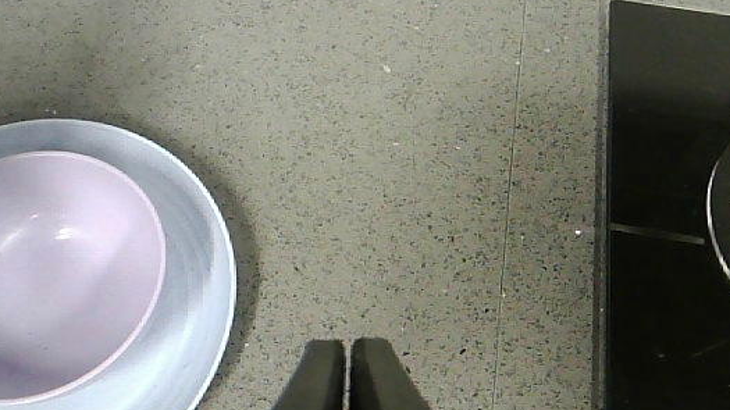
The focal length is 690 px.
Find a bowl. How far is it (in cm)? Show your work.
Location: (36, 255)
Edge pixels: (35, 152), (35, 399)
Size in the image = 399 - 152 = 247 px
Physical size ~ 13.2 cm
Distance from the camera = focal length * physical size / size in the image = 690 * 13.2 / 247 = 36.9 cm
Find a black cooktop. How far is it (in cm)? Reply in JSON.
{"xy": [701, 389], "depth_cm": 37.9}
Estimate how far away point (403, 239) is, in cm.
41.9
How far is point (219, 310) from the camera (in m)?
0.376
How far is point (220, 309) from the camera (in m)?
0.376
